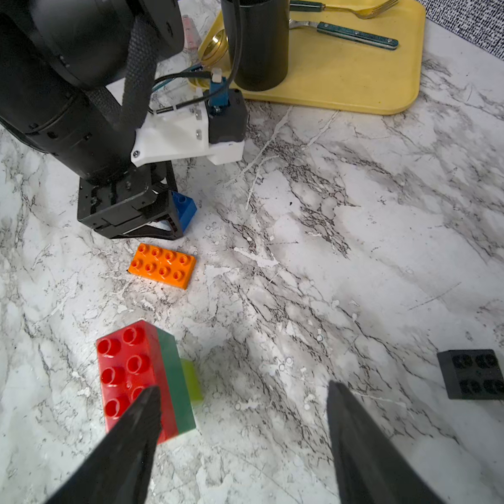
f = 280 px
How far forward until the jaws are level with the black mug?
A) 36.4 centimetres B) 22.5 centimetres
A
What is the current distance between the fingertips and the yellow tray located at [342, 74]?
A) 41.8 centimetres B) 77.4 centimetres
A
How far is the black mug from the tool's pointing line, up or down, in the wrist camera image?
A) down 11.1 centimetres B) up 11.1 centimetres
B
left shift needed to align gripper with the black mug?
A) No B) Yes
A
